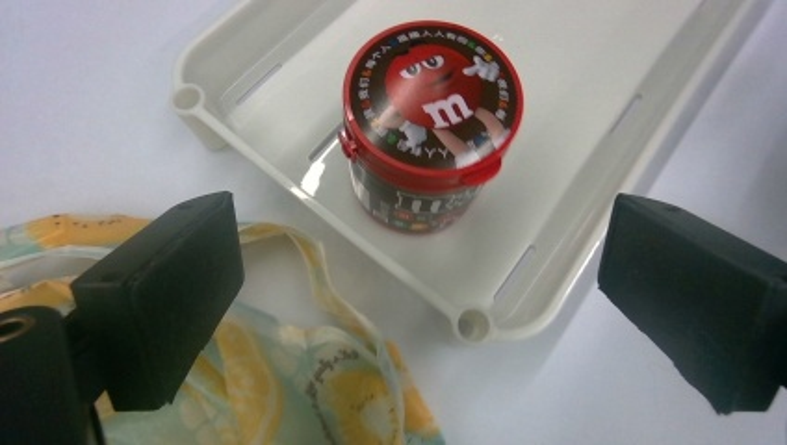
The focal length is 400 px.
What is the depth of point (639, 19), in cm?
25.2
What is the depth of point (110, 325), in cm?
6.0
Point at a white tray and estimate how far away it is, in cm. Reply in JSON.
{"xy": [619, 60], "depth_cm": 24.2}
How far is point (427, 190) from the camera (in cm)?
14.4
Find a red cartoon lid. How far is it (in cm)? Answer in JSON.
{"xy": [433, 88], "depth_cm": 14.0}
